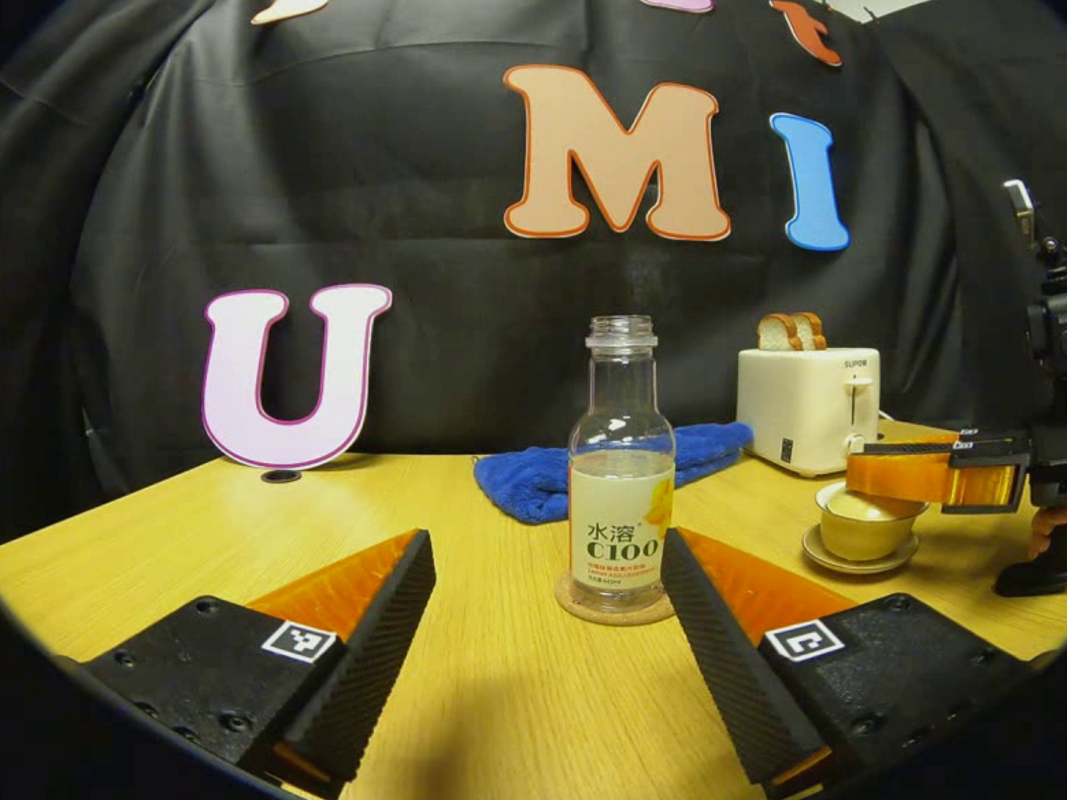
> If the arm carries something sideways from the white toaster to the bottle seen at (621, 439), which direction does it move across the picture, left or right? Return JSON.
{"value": "left"}
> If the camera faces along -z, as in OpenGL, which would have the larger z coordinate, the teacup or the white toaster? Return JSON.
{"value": "the teacup"}
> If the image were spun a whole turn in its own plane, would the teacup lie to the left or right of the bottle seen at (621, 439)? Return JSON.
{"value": "right"}
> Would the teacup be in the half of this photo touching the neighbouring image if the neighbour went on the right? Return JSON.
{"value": "yes"}
